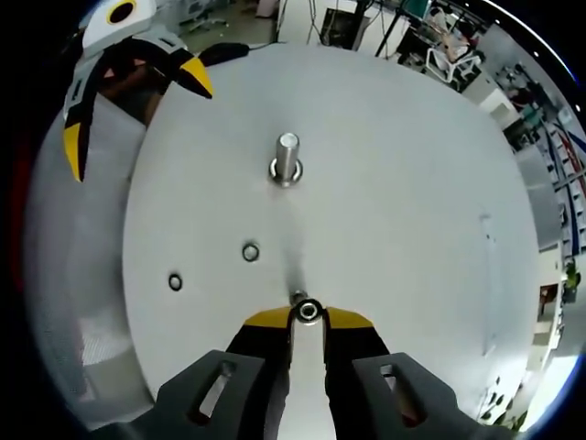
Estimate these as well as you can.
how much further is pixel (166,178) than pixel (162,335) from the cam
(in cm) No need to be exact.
The distance from the camera to pixel (166,178) exceeds that to pixel (162,335) by 4 cm.
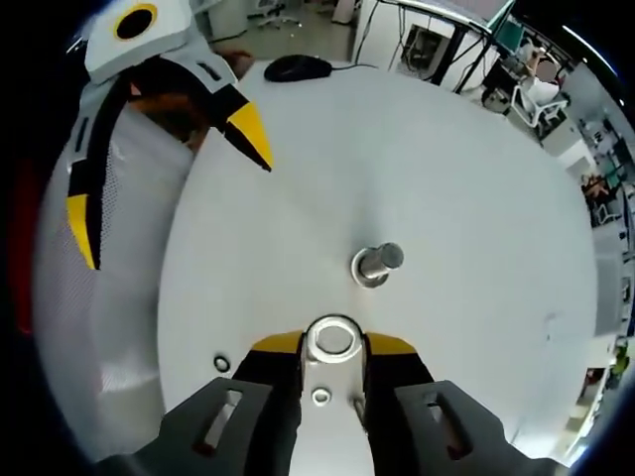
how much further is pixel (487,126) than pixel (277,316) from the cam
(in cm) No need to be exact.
The distance from the camera to pixel (487,126) exceeds that to pixel (277,316) by 10 cm.
